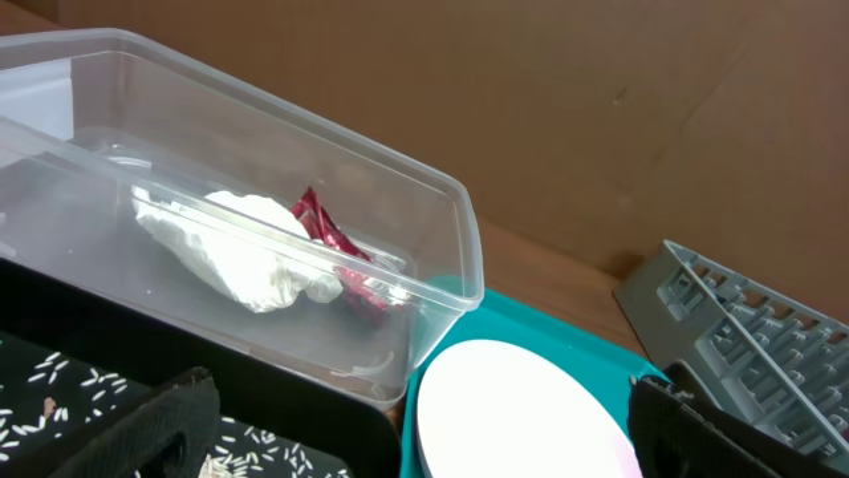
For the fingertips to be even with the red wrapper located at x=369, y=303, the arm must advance 138 millimeters.
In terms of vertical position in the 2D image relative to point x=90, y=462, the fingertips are further up.
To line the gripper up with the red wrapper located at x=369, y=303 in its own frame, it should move 32 millimeters to the left and 70 millimeters down.
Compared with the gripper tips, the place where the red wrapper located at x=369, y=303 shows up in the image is higher.
